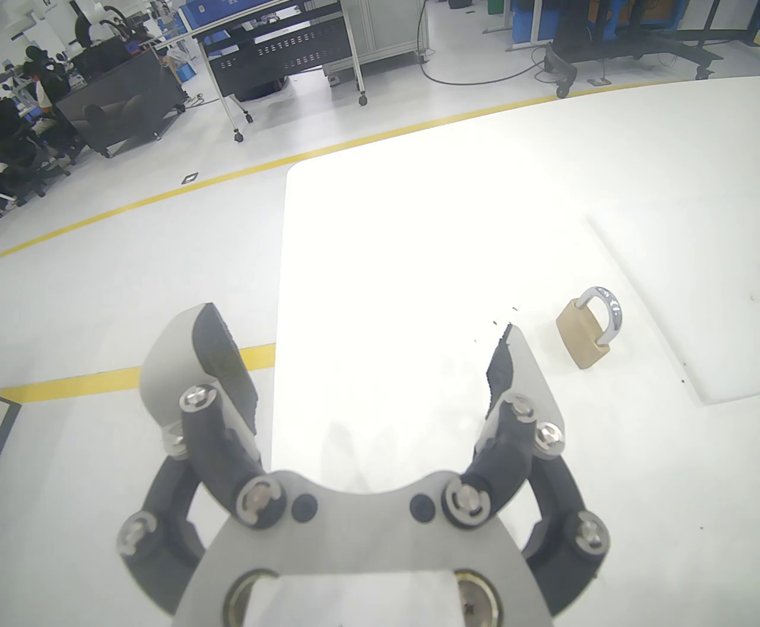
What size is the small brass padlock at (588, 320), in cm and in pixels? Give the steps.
Real size ≈ 4.2 cm
Edges: (574, 298), (608, 351)
Size in pixels = √((608 − 574)² + (351 − 298)²) = 63 px
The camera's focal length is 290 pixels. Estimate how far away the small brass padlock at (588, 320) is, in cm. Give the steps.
Distance from the camera = focal length × real size ÷ size in pixels = 290 × 4.2 ÷ 63 = 19.3 cm
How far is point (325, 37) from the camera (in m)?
1.95
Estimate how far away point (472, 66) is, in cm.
219.3
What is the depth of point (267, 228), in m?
1.55
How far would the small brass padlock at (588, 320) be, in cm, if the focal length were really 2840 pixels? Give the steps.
Distance from the camera = focal length × real size ÷ size in pixels = 2840 × 4.2 ÷ 63 = 189.3 cm
